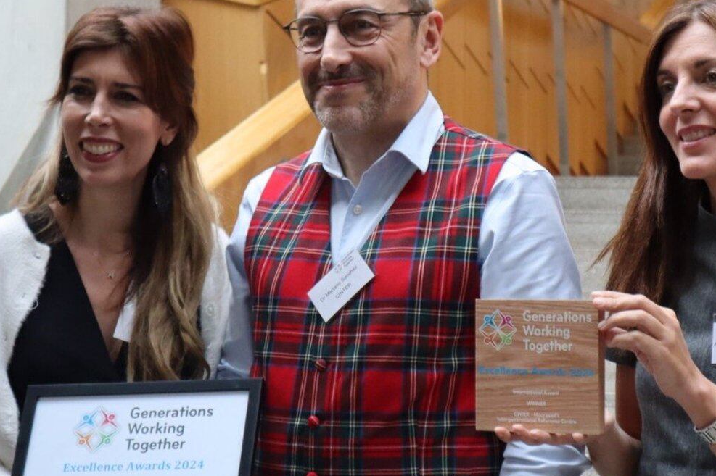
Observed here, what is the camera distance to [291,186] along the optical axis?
2215 millimetres

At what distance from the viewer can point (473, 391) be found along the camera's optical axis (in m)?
1.98

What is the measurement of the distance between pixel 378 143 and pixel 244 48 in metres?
4.08

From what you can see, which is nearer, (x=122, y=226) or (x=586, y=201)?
(x=122, y=226)

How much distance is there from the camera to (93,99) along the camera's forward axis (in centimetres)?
211

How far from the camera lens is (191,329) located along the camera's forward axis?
6.78 feet

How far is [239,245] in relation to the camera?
2.22 meters

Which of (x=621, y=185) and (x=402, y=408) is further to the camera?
(x=621, y=185)

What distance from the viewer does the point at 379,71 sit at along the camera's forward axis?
2038 millimetres

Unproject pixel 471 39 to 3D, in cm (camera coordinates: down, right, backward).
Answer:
(-102, 58, -733)

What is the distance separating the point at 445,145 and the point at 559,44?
231 inches

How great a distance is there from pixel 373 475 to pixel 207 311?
36cm

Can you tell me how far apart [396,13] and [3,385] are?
776mm

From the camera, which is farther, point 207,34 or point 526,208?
point 207,34

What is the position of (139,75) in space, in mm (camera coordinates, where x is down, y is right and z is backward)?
(-237, -319, -2099)

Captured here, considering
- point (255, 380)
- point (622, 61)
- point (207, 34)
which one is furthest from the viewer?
point (622, 61)

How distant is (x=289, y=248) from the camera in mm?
2121

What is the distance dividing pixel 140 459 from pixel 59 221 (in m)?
0.46

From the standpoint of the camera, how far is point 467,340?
197cm

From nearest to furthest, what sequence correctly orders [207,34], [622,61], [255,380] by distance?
[255,380] → [207,34] → [622,61]

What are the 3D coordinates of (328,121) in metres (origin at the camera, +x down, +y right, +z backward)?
(-0.17, -0.04, -2.05)

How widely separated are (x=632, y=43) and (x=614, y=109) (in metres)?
0.74

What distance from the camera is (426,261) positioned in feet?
6.52
